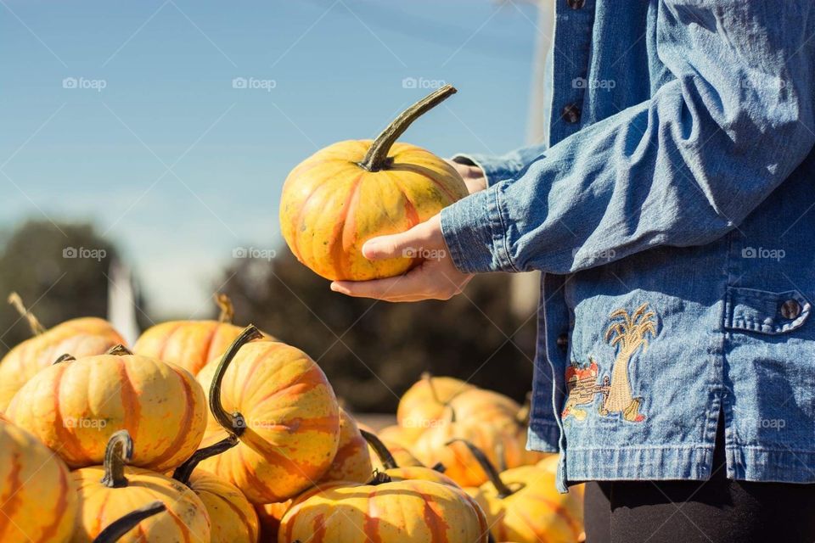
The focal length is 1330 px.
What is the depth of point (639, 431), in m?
1.057
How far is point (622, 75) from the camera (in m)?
1.147
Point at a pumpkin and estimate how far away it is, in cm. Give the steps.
Position in the image: (113, 407)
Endpoints: (11, 402), (205, 414)
Size in pixels = √((205 - 11)² + (414 - 402)²) = 194 px
Physical size ≈ 16.9 cm
Distance from the camera = focal length · physical size / size in pixels = 1330 · 16.9 / 194 = 115.9 cm
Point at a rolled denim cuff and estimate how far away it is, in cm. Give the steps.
Position in the image: (476, 233)
Endpoints: (468, 196), (485, 271)
Size in pixels = √((485 - 468)² + (271 - 196)²) = 77 px
Physical size ≈ 6.4 cm
Distance from the camera = focal length · physical size / size in pixels = 1330 · 6.4 / 77 = 110.5 cm
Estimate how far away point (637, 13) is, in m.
1.138
